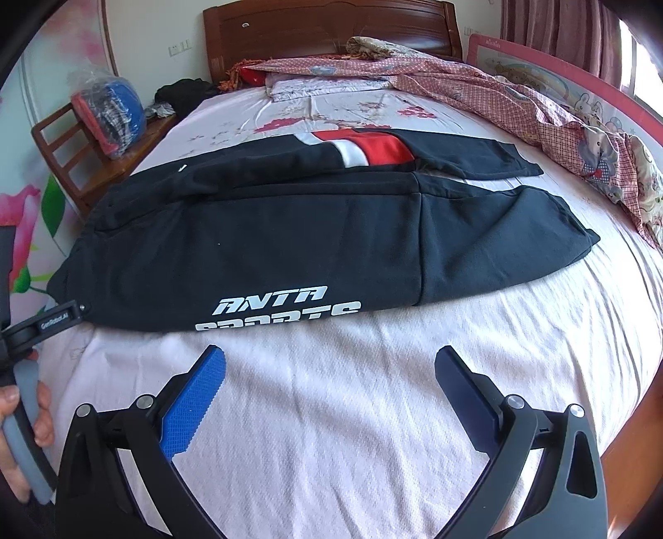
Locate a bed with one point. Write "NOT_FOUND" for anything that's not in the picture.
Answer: 373,414
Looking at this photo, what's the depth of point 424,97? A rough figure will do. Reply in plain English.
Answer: Somewhere near 64 cm.
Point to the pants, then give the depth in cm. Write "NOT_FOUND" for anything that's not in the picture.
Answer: 265,236, 26 cm
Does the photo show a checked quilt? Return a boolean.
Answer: true
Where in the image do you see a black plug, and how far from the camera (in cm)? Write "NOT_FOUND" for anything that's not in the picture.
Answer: NOT_FOUND
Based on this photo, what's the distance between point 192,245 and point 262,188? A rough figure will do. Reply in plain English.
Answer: The distance is about 11 cm.
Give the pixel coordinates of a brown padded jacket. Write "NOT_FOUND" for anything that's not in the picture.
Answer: NOT_FOUND
